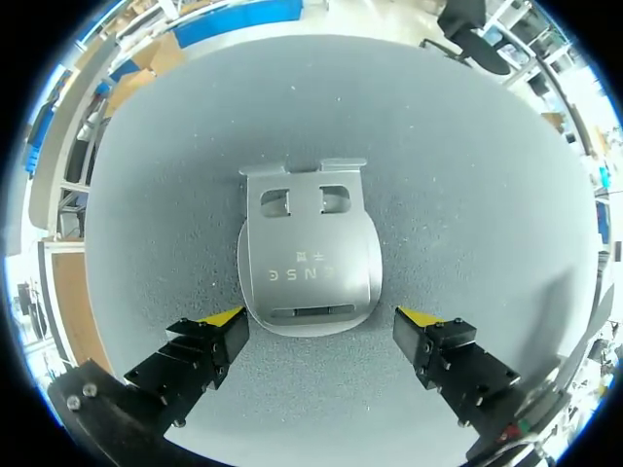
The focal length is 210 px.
As far as I can tell, the silver-grey metal phone stand at pixel (310,262) is 9.9 cm from the camera.
Along the camera's viewing axis, point (259,122) is 12.0 cm out.
Point (404,320) lies at roughly 9.0 cm from the camera.
